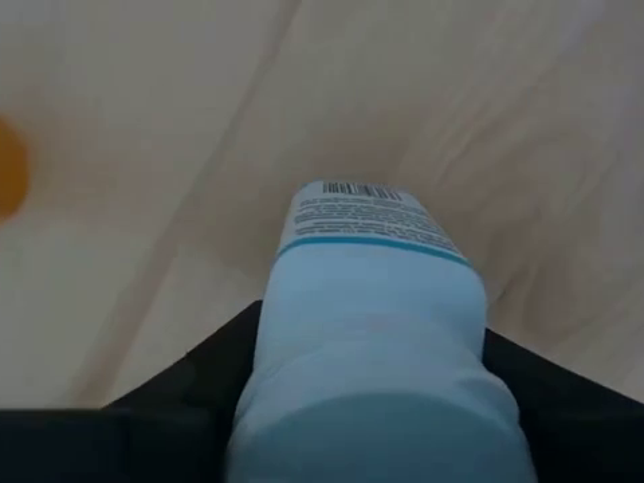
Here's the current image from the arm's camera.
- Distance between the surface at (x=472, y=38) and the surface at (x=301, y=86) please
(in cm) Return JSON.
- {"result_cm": 4.7}
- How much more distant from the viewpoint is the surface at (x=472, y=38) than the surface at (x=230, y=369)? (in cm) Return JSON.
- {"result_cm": 4.6}
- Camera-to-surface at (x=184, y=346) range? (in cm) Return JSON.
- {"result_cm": 13.7}
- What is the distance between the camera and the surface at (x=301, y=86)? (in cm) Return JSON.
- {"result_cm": 12.0}
